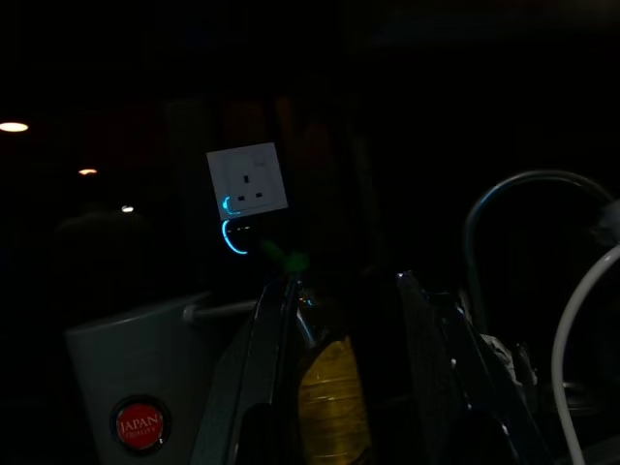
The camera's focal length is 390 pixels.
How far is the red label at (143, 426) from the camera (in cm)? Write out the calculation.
True size ≈ 3.7 cm
Edges: (116, 426), (163, 426)
Size in pixels = 163 - 116 = 47 px
Distance = focal length × true size / size in pixels = 390 × 3.7 / 47 = 30.7 cm
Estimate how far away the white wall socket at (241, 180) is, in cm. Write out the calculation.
True size ≈ 8.3 cm
Edges: (214, 187), (280, 172)
Size in pixels = √((280 - 214)² + (187 - 172)²) = 68 px
Distance = focal length × true size / size in pixels = 390 × 8.3 / 68 = 47.6 cm
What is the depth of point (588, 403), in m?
0.478
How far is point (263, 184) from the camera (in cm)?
48.4
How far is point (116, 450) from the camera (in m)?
0.314
